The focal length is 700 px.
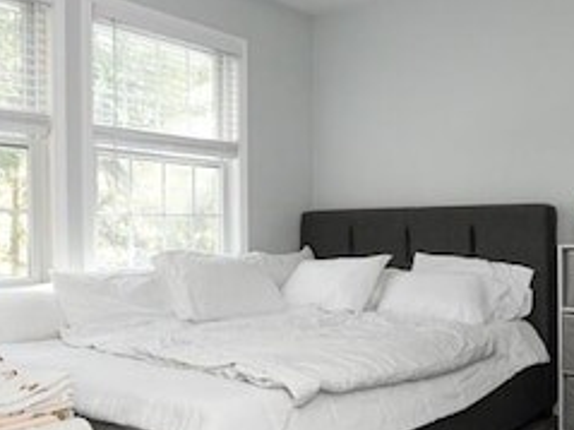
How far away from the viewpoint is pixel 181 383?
83.7 inches

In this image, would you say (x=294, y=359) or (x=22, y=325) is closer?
(x=294, y=359)

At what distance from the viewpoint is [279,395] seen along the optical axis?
6.62 feet

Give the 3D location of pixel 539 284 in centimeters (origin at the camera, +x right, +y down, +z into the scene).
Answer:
(135, 37, 360)

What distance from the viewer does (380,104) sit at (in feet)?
15.4

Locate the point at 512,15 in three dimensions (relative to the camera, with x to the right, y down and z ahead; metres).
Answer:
(1.30, -1.12, 4.07)

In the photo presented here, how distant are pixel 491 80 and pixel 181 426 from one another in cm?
300

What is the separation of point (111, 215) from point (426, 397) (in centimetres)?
209

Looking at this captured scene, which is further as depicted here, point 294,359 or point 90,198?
point 90,198

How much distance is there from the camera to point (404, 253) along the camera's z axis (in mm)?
4213

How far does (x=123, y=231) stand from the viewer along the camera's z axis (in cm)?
396

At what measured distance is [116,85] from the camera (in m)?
3.96

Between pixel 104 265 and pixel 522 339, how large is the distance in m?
2.20

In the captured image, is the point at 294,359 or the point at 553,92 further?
the point at 553,92

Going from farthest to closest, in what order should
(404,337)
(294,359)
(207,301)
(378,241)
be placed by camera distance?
1. (378,241)
2. (207,301)
3. (404,337)
4. (294,359)

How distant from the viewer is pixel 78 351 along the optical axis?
2783 millimetres

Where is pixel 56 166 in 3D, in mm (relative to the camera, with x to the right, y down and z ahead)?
(-1079, -203, 3602)

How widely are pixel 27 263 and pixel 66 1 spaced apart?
127 centimetres

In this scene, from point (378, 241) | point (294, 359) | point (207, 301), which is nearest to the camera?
point (294, 359)

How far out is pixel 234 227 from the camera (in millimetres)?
4507

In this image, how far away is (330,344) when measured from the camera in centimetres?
251

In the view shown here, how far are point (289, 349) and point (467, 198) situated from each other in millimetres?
2188

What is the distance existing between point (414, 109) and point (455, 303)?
1.54m
